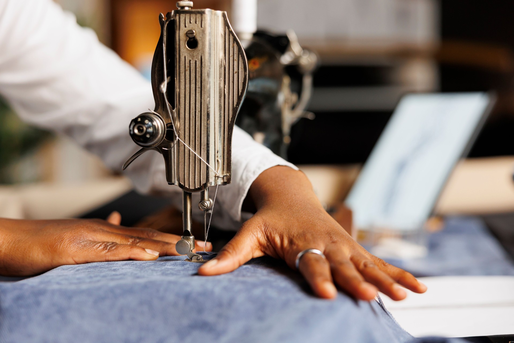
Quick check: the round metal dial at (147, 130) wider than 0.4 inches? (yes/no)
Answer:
yes
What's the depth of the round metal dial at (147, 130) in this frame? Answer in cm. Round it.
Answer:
45
